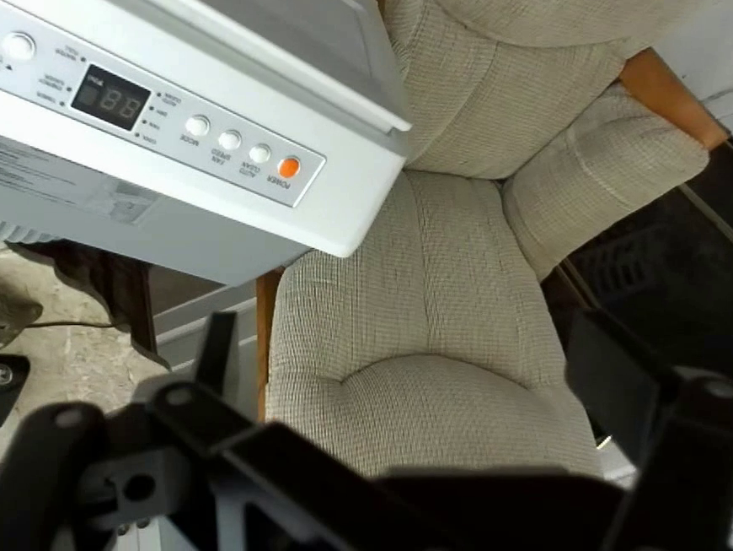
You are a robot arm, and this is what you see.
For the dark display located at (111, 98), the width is 38 mm.
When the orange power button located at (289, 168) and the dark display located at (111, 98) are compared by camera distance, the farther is the orange power button.
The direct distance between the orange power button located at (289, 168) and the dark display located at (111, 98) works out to 135 mm.
